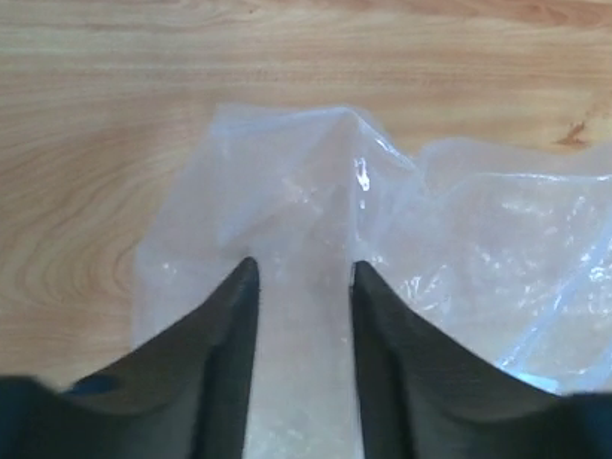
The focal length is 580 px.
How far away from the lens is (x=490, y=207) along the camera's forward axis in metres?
0.280

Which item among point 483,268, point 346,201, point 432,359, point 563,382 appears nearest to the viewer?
point 432,359

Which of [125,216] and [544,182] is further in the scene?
[544,182]

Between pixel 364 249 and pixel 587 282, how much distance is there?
155 millimetres

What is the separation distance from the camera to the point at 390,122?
0.799 ft

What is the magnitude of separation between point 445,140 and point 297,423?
140mm

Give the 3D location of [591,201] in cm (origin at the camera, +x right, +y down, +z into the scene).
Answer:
(15.8, -1.5, 31.8)

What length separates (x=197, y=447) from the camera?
2.51 inches

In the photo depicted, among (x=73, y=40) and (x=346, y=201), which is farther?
(x=346, y=201)

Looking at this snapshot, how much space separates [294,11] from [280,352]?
13.3 centimetres

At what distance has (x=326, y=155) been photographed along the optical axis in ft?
0.752

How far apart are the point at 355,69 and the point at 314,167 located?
0.043 meters

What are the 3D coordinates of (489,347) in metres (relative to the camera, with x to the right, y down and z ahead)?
(0.093, 0.060, 0.298)

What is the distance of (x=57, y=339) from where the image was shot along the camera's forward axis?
0.193m

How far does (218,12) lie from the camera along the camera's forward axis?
7.73 inches

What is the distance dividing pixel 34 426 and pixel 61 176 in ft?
0.536

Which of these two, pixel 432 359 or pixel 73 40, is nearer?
pixel 432 359

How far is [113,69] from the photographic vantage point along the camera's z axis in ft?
0.601

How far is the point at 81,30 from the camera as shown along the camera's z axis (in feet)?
0.577

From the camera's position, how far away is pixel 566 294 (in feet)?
1.042

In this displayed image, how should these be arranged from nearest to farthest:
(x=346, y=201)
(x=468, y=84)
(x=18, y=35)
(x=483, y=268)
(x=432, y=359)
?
(x=432, y=359) < (x=18, y=35) < (x=346, y=201) < (x=468, y=84) < (x=483, y=268)

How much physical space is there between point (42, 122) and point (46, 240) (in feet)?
0.121

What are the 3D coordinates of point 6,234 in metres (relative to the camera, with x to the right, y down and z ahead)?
(-0.092, 0.001, 0.178)
